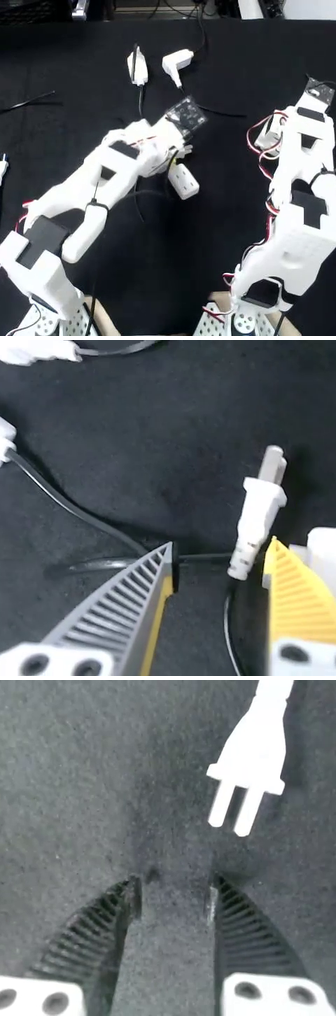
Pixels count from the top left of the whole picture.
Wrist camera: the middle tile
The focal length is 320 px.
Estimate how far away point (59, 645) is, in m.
0.08
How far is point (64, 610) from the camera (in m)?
0.17
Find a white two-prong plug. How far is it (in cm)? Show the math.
Location: (260, 513)
Edges: (250, 570), (273, 445)
Apparent size = √((273 - 250)² + (570 - 445)²) = 127 px
True size ≈ 5.3 cm
Distance from the camera = focal length × true size / apparent size = 320 × 5.3 / 127 = 13.4 cm
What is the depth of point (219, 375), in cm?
15.4
